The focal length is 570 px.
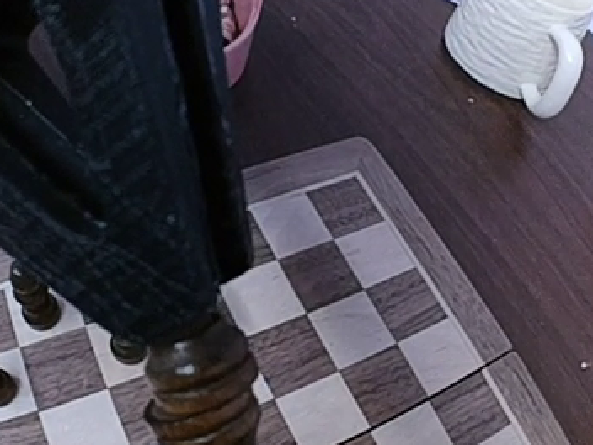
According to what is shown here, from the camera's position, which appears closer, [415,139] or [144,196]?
[144,196]

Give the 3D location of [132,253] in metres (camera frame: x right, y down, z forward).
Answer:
(-0.019, 0.004, 0.065)

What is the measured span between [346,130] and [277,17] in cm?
11.8

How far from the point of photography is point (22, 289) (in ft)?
0.656

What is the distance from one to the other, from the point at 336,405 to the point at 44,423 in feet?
0.391

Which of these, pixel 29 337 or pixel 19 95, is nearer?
pixel 19 95

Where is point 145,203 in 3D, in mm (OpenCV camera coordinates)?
(-17, -2, 63)

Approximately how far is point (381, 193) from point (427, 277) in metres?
0.052

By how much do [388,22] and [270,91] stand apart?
0.134m

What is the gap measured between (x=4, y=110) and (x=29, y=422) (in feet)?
0.551

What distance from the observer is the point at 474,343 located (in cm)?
25.7

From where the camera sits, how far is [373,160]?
0.310 metres

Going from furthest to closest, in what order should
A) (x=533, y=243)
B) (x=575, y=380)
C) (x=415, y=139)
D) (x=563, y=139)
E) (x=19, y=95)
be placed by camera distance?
(x=563, y=139)
(x=415, y=139)
(x=533, y=243)
(x=575, y=380)
(x=19, y=95)

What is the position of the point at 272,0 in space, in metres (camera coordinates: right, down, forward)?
(-0.018, -0.171, 0.419)

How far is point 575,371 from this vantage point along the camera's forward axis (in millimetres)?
285

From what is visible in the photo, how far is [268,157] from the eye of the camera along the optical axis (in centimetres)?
33.1

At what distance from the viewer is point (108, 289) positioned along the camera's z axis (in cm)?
6.8

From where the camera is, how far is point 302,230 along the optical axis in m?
0.277

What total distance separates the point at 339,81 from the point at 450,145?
0.086 meters

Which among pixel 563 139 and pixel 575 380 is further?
pixel 563 139

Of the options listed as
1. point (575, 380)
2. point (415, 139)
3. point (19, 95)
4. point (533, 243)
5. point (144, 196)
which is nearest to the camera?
point (144, 196)

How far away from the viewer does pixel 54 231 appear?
65mm

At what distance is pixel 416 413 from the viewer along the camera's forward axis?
234 millimetres
